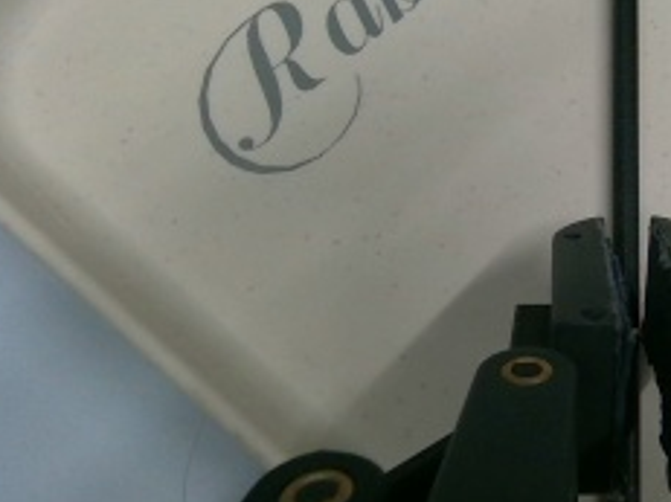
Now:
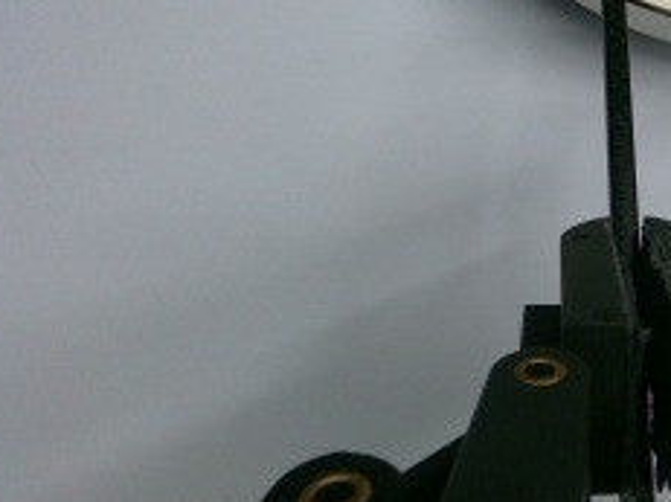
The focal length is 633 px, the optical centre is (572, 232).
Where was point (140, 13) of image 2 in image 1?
out of view
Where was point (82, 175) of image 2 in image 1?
out of view
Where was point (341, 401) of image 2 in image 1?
out of view
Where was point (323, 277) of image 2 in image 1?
out of view
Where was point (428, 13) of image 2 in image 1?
out of view
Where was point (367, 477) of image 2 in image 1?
on the gripper
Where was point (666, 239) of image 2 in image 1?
on the gripper
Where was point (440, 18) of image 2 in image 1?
out of view
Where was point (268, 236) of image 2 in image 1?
out of view
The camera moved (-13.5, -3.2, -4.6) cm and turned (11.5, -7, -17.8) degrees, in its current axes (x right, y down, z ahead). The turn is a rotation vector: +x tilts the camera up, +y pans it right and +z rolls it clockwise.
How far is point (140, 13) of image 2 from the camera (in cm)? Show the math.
Match in image 1: out of view, so can't triangulate
Depth by eye ≈ 18.5 cm
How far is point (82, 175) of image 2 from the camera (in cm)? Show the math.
Match in image 1: out of view, so can't triangulate
Depth by eye ≈ 15.9 cm
